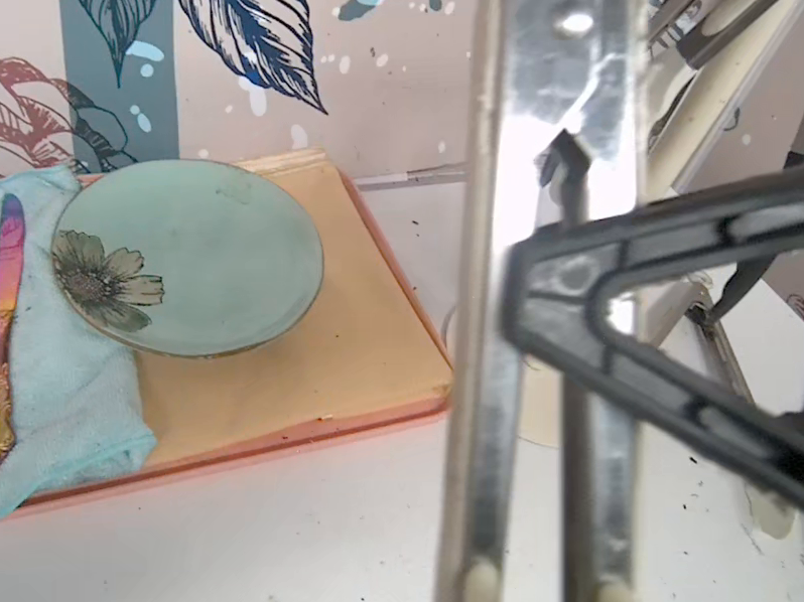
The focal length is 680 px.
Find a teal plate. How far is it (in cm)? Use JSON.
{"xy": [184, 245], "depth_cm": 52.5}
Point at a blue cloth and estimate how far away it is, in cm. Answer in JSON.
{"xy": [84, 438], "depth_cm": 37.2}
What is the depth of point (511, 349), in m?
0.108
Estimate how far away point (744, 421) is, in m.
0.097
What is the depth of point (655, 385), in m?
0.101
